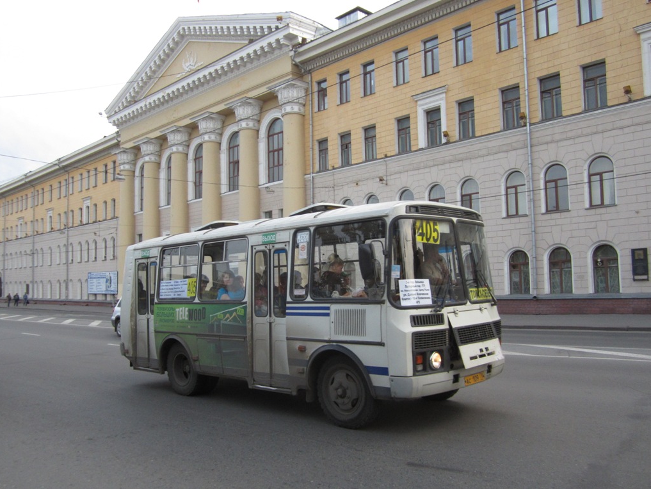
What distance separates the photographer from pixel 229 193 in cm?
4075

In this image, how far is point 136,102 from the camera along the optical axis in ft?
158

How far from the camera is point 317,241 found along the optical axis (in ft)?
24.7

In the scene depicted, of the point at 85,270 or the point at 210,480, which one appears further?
the point at 85,270

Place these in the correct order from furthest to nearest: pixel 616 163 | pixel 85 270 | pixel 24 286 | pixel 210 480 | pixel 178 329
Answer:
1. pixel 24 286
2. pixel 85 270
3. pixel 616 163
4. pixel 178 329
5. pixel 210 480

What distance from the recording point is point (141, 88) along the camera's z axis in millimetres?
47914

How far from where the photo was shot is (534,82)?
25558mm

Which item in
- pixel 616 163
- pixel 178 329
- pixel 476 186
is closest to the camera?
pixel 178 329

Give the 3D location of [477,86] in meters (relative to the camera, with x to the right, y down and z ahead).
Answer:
(6.88, -7.17, 27.40)

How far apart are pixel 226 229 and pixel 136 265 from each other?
271 centimetres

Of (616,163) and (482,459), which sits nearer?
(482,459)

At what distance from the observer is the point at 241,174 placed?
38.5m

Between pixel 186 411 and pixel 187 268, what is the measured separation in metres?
2.32

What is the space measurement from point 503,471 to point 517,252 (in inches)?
869

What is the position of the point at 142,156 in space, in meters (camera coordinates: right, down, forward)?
(-14.91, -7.14, 49.23)

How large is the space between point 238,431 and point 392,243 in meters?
2.86

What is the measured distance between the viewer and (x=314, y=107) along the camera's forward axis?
35.2 m

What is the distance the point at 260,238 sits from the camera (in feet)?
27.3

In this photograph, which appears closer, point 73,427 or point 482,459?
point 482,459

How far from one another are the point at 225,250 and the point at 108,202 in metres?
50.9

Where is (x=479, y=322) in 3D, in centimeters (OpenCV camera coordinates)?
(181, 91, 708)

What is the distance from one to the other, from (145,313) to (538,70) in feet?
68.9

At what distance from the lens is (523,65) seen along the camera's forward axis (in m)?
25.8
